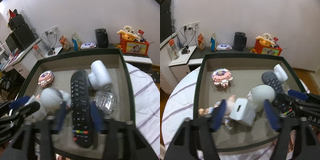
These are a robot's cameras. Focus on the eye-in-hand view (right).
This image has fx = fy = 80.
Tell me the distance between the camera and the white ball-shaped toy @ [263, 95]. Answer in cm.
Answer:
13
In the actual world, the dark-rimmed tray @ [199, 79] is how far from the white charger block @ [242, 112]? Answer in cm.
Answer:
12
Depth to the pink block model @ [221, 78], please. Answer in cm.
Answer:
19
Between the dark-rimmed tray @ [199, 79] and the point at [307, 56], how much farther out is the latter? Answer in cm.
Answer:
109
